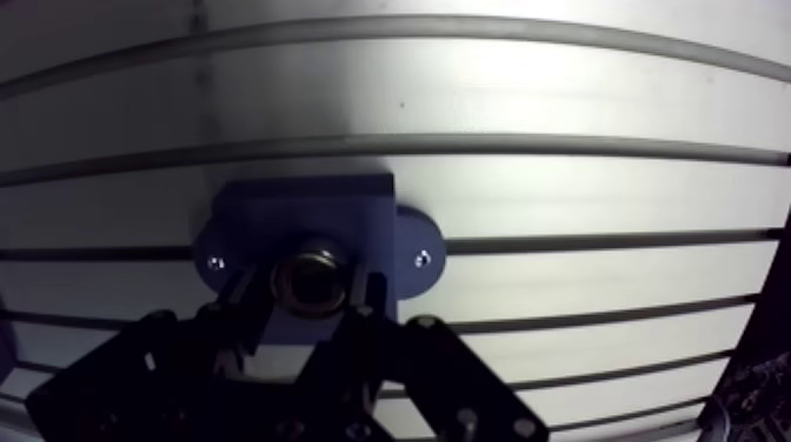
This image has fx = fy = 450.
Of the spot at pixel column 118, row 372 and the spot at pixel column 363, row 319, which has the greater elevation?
the spot at pixel column 118, row 372
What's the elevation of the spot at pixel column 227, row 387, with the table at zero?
~11.5 cm
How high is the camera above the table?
~18.2 cm
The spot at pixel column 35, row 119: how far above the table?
~0.0 cm
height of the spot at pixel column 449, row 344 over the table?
~9.2 cm
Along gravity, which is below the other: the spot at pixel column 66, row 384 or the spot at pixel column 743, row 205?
the spot at pixel column 743, row 205
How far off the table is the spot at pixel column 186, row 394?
~12.0 cm
